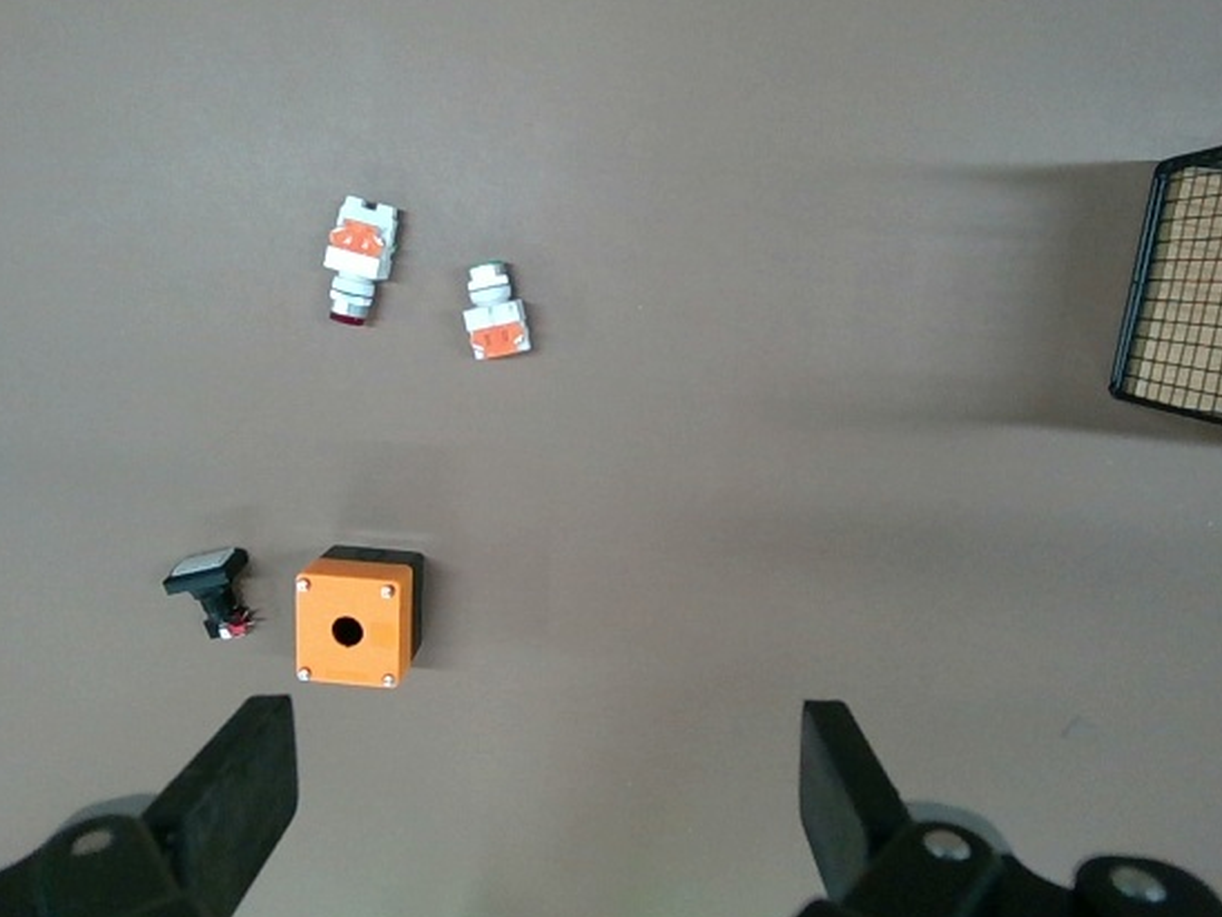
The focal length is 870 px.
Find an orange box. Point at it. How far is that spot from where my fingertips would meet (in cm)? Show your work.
Where the fingertips would meet: pixel (548, 749), depth ~ 16.4 cm
Orange box: pixel (360, 592), depth ~ 57.6 cm
Ahead = object depth - fingertip depth = 57.6 - 16.4 = 41.2 cm
Right of the fingertips ~ -15.1 cm
Down from the fingertips ~ 5.1 cm
Total distance = sqrt(ahead**2 + right**2 + down**2) = sqrt(41.2**2 + (-15.1)**2 + 5.1**2) = 44.2 cm
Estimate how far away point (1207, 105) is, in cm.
55.1
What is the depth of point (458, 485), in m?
0.622
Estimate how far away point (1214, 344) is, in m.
0.542
